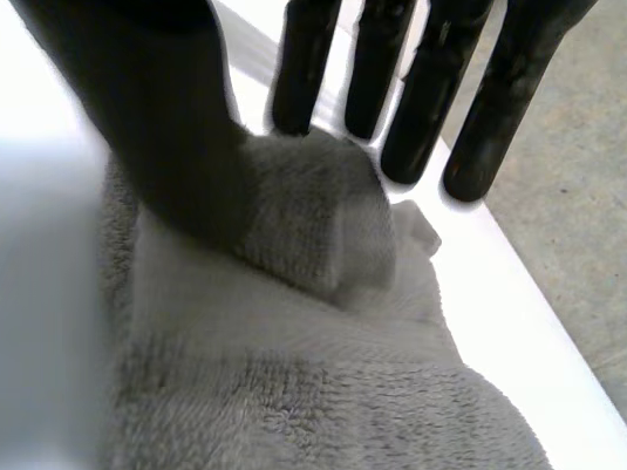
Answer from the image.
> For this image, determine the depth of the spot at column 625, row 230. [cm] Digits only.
57.7
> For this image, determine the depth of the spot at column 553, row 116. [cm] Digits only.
66.7
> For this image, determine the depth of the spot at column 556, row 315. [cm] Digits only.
60.6
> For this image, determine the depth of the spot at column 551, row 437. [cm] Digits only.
36.5
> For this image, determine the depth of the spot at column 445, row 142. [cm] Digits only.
77.6
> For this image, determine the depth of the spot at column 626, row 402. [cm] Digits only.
53.9
